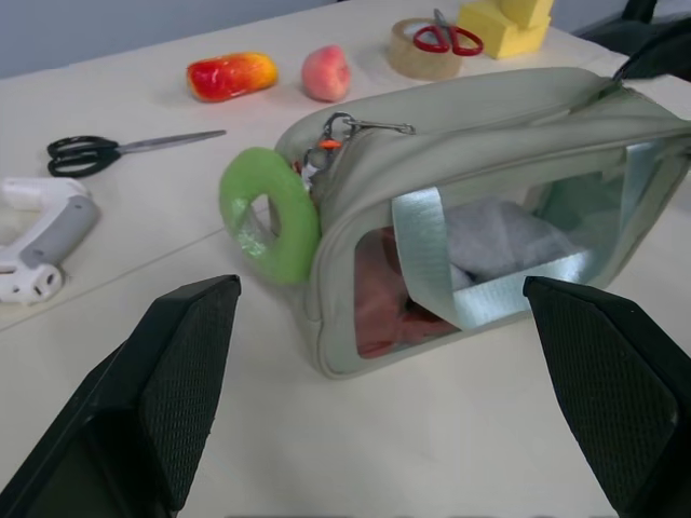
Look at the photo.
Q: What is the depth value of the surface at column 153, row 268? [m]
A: About 0.334 meters
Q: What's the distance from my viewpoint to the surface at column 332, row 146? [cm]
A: About 21.3 centimeters
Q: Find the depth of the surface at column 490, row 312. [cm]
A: About 25.4 centimeters
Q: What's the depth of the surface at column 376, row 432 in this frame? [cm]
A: About 25.6 centimeters
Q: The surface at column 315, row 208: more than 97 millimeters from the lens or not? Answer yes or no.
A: Yes
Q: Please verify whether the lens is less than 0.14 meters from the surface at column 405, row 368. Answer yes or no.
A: No
